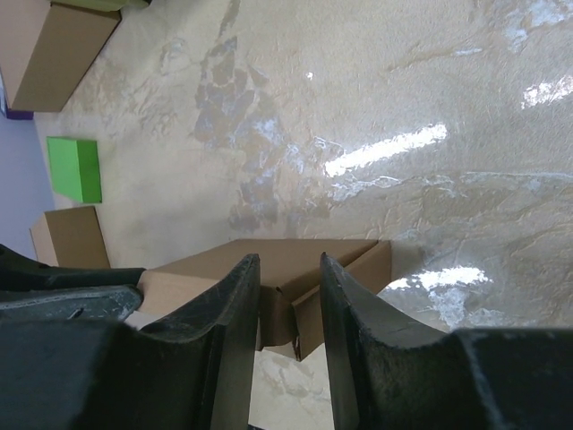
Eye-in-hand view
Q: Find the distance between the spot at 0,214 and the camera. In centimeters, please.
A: It's roughly 59.7cm from the lens.
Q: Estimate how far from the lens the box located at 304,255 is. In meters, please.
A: The depth is 0.186m.
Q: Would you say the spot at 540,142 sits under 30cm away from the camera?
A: yes
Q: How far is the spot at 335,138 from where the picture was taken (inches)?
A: Maybe 8.3in.
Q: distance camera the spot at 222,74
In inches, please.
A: Somewhere near 10.6in.
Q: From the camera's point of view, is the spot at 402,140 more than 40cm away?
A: no
